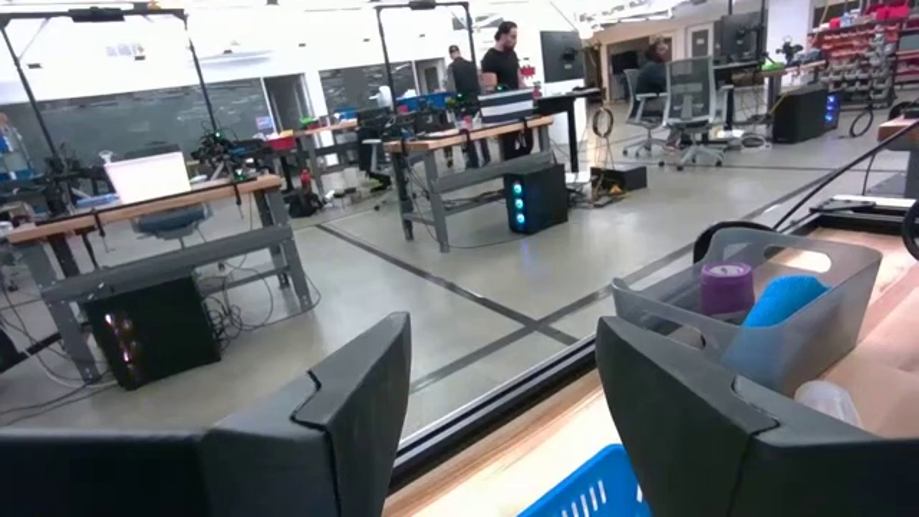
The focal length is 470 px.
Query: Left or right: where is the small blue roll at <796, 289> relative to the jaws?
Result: Right.
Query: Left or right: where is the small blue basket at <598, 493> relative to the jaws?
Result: Right.
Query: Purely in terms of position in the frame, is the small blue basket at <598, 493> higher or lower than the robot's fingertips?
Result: Lower.
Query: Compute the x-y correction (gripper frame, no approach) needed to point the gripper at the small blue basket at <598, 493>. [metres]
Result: Right 0.060 m, then down 0.141 m.
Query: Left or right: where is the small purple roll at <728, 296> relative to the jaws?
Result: Right.
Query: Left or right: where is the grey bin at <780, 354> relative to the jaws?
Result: Right.
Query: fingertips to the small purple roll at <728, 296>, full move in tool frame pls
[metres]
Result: Right 0.239 m, then down 0.123 m, then forward 0.302 m.
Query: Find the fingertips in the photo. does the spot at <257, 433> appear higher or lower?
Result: Lower.
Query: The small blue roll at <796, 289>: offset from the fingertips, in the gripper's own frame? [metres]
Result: Right 0.246 m, then down 0.085 m, then forward 0.232 m.
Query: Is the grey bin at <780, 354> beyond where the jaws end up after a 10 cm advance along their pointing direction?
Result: Yes.
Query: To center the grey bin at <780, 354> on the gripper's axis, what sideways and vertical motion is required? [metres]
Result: Right 0.201 m, then down 0.107 m.
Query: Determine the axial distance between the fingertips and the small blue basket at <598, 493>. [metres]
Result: Around 0.090 m.
